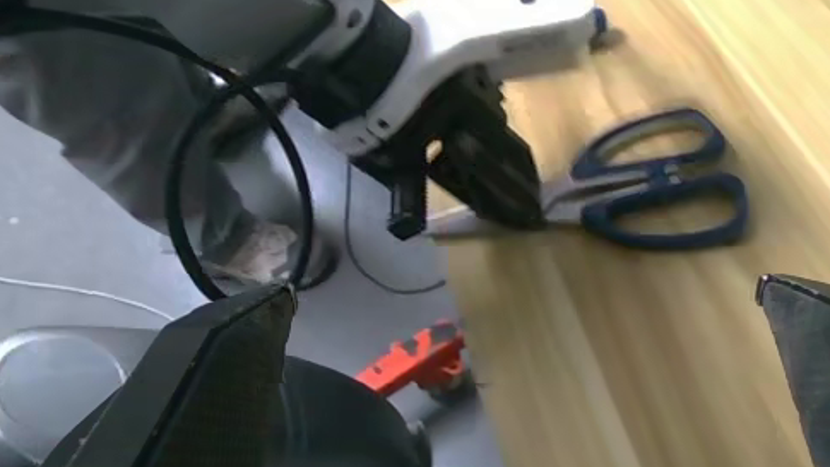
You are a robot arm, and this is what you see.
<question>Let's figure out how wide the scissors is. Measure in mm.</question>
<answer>Probably around 94 mm.</answer>
